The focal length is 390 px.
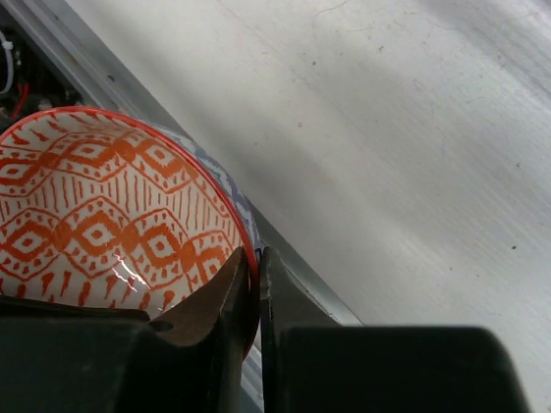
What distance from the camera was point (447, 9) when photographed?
0.198 m

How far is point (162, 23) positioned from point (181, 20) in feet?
0.065

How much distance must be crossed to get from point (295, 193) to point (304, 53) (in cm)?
9.0

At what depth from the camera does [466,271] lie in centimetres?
21.7

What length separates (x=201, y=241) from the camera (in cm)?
16.8

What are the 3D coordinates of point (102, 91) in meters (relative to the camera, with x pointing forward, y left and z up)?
(0.351, 0.158, 0.105)

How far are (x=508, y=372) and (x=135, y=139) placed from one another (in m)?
0.145

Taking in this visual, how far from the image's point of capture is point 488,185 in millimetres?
203

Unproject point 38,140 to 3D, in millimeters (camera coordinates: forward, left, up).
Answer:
(137, 85, 24)

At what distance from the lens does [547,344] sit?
0.202 m

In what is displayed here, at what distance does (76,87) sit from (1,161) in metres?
0.271

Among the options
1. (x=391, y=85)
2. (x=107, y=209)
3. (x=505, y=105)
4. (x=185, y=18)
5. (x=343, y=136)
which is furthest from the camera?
(x=185, y=18)

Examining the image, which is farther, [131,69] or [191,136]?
[131,69]

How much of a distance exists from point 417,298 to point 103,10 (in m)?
0.338

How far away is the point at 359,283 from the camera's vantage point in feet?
0.827

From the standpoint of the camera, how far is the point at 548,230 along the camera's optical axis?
193 millimetres

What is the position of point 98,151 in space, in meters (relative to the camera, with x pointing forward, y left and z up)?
(0.153, 0.071, 0.022)

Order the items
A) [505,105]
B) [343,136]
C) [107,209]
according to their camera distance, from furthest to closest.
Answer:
[343,136] > [505,105] > [107,209]

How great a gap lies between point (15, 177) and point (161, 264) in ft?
0.225

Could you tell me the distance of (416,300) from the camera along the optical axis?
0.769ft

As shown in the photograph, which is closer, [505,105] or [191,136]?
[505,105]

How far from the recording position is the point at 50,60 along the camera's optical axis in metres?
0.382
